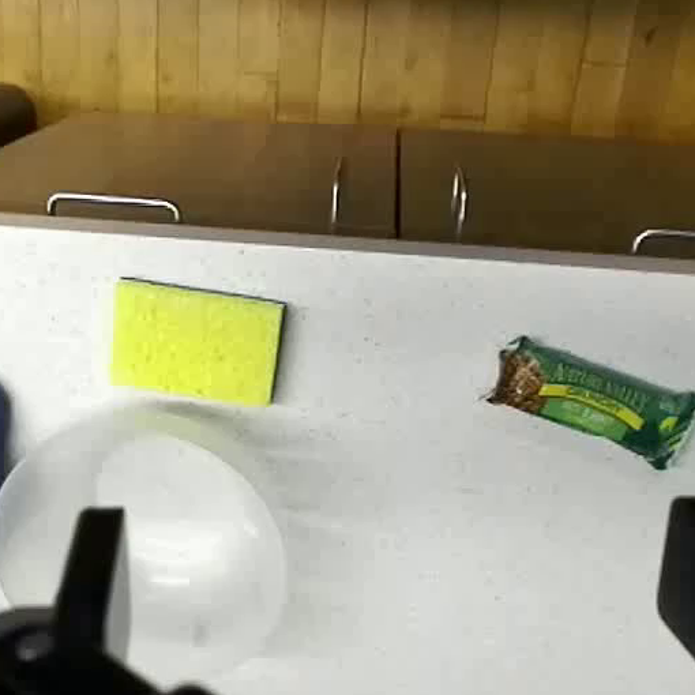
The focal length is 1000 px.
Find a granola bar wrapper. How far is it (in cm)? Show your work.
Position in the image: (560, 387)
Edge pixels: (498, 371), (688, 434)
Size in the image = √((688 - 498)² + (434 - 371)²) = 200 px
Real size ≈ 12.9 cm
Distance = focal length × real size / size in the image = 1000 × 12.9 / 200 = 64.5 cm
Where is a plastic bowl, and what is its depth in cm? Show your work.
Position in the image: (136, 458)
Edge pixels: (19, 464), (282, 608)
Size in the image = √((282 - 19)² + (608 - 464)²) = 300 px
Real size ≈ 21.0 cm
Distance = focal length × real size / size in the image = 1000 × 21.0 / 300 = 70.0 cm
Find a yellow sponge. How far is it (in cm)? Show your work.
Position in the image: (196, 340)
Edge pixels: (114, 331), (277, 355)
Size in the image = √((277 - 114)² + (355 - 331)²) = 165 px
Real size ≈ 11.0 cm
Distance = focal length × real size / size in the image = 1000 × 11.0 / 165 = 66.7 cm
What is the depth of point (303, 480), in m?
0.702
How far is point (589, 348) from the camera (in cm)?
63.2
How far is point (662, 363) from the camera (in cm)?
63.0
